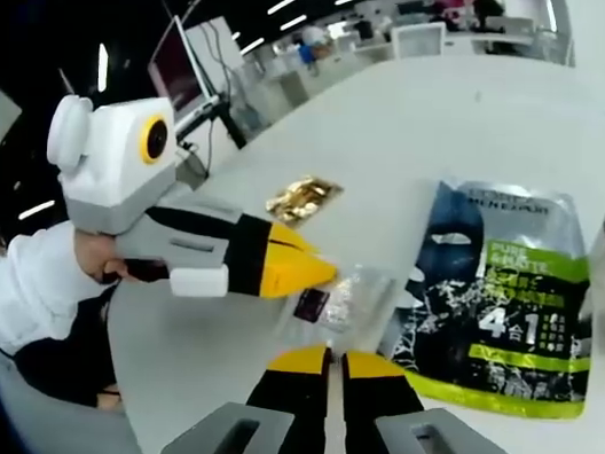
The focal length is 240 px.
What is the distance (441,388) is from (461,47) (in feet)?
7.54

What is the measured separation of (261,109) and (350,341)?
354.2 cm

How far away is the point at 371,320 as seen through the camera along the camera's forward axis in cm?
12.4

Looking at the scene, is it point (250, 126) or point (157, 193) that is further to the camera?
point (250, 126)

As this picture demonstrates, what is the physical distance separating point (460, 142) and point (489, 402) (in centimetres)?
23.4

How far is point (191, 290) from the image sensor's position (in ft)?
0.38

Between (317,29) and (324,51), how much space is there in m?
1.01

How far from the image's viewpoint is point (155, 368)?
16.9 centimetres

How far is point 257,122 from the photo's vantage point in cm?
330.8

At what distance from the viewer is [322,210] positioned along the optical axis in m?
0.22

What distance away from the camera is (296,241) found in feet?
0.51

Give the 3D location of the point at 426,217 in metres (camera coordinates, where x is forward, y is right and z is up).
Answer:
(0.157, 0.088, 0.008)

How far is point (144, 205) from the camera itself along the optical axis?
121mm

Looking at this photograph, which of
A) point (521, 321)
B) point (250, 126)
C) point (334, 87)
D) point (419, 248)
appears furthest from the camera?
point (250, 126)

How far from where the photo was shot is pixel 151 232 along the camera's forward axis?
0.12m

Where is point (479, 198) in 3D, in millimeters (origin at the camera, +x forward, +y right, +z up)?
(141, 126, 22)

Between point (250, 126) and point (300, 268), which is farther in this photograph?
point (250, 126)

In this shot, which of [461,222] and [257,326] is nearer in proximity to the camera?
[461,222]

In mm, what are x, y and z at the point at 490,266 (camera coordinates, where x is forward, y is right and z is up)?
(104, 104, -22)

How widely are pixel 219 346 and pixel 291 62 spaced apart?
3068 millimetres

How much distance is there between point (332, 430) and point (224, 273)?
97 mm

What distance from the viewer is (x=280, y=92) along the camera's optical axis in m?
2.97

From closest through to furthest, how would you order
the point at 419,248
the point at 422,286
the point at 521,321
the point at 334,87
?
the point at 521,321, the point at 422,286, the point at 419,248, the point at 334,87
